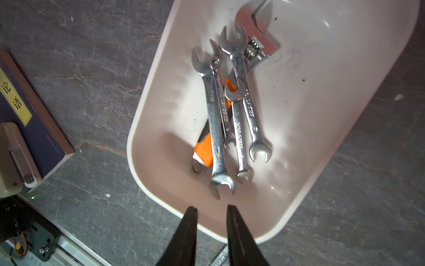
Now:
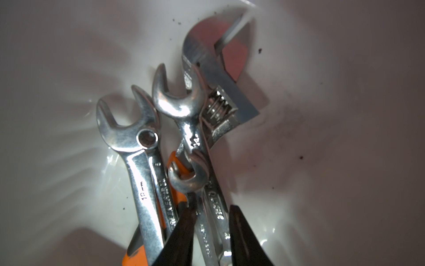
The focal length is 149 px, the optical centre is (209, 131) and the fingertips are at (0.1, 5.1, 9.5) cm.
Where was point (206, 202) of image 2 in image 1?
[244, 106]
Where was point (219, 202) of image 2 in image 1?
[251, 106]
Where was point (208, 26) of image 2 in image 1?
[248, 7]
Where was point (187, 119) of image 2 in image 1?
[236, 54]
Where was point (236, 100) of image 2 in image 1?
[263, 42]
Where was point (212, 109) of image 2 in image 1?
[249, 50]
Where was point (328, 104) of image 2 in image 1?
[318, 45]
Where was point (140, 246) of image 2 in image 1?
[207, 134]
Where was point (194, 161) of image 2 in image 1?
[238, 81]
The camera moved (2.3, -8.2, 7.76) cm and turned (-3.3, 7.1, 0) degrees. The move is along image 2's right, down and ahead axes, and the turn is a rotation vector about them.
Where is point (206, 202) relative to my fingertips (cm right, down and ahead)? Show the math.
In image 1: (244, 106)
Lens distortion: small
Corrected for the turn = (244, 106) rotated by (3.3, -7.1, 0) degrees = (225, 98)
Disparity in y = 98 - 202 = -104 px
Pixels from centre = 98 - 131 = -33 px
Depth = (focal length × move down - pixels from centre × move ahead) / disparity = (149 × (-8.2) - (-33) × 7.76) / (-104) = (-1221.8 - (-256.08)) / (-104) = -965.72 / (-104) = 9.3 cm
Right of the camera ≈ -0.2 cm
Down from the camera ≈ 4.1 cm
Offset = (right, down, depth) - fingertips = (-0.2, 4.1, 9.3) - (0.1, 5.1, 9.5) = (-0.3, -1.0, -0.2) cm
Between the fingers? yes
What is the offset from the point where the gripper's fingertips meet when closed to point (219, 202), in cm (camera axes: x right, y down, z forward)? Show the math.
In image 1: (251, 106)
Lens distortion: small
Corrected for the turn = (251, 106) rotated by (3.3, -7.1, 0) degrees = (232, 98)
Disparity in y = 98 - 202 = -104 px
Pixels from centre = 98 - 131 = -33 px
Depth = (focal length × move down - pixels from centre × move ahead) / disparity = (149 × (-8.2) - (-33) × 7.76) / (-104) = (-1221.8 - (-256.08)) / (-104) = -965.72 / (-104) = 9.3 cm
Right of the camera ≈ 0.6 cm
Down from the camera ≈ 4.1 cm
Offset = (right, down, depth) - fingertips = (0.6, 4.1, 9.3) - (0.1, 5.1, 9.5) = (0.5, -1.0, -0.2) cm
Between the fingers? yes
